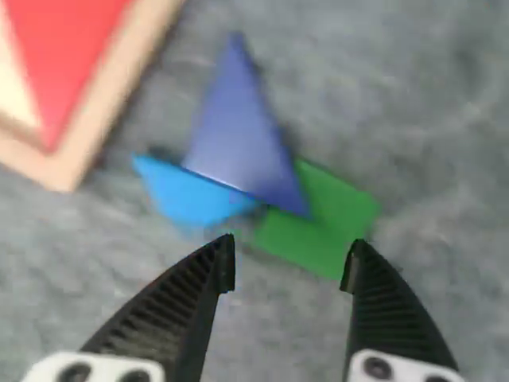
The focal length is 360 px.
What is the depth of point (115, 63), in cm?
11.3
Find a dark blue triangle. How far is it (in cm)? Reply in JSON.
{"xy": [237, 150], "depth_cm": 12.3}
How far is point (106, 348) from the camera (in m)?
0.081
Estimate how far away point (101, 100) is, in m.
0.115
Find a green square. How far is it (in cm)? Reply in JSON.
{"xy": [315, 243], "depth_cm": 13.3}
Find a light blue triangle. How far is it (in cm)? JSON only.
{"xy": [189, 199], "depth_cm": 12.6}
